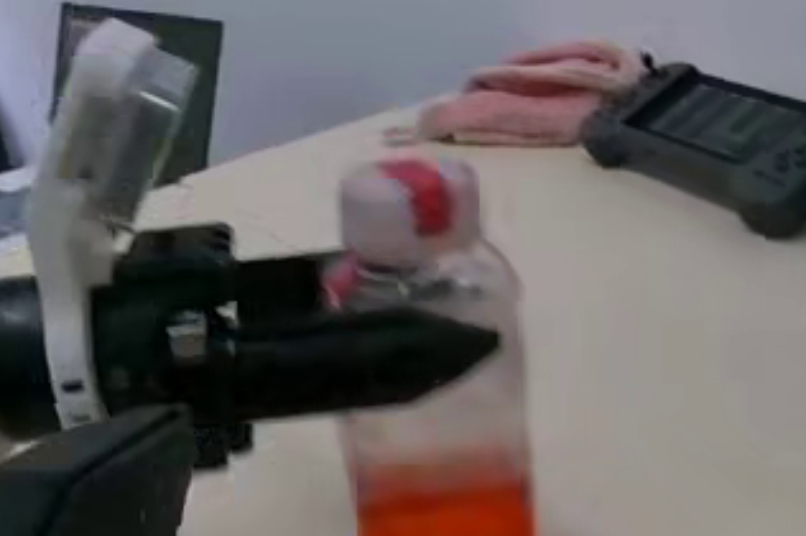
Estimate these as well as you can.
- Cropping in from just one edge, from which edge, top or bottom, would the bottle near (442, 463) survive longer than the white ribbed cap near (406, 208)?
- top
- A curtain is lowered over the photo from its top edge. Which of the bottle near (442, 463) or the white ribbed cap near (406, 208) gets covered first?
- the white ribbed cap
